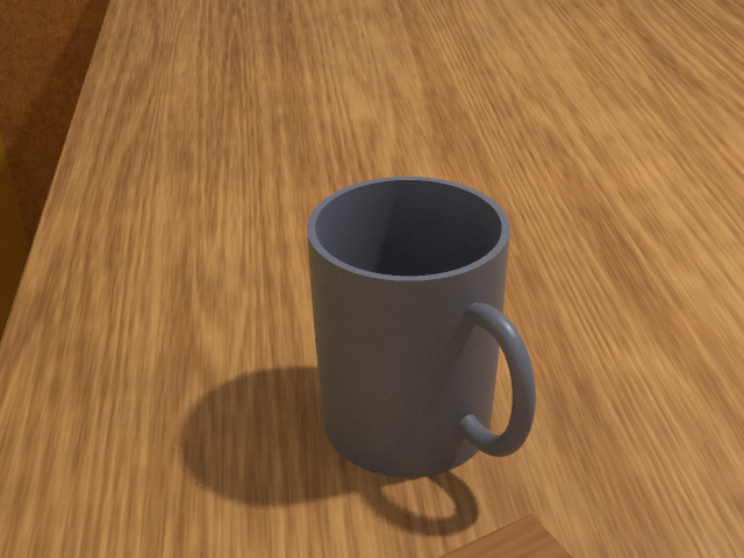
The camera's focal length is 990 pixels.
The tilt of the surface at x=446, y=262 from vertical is 1 degree.
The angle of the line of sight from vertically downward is 56 degrees.
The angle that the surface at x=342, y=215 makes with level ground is 90 degrees.
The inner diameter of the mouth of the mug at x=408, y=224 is 0.08 m.
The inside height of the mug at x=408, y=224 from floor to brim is 0.11 m.
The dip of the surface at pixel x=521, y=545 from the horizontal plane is 0 degrees.
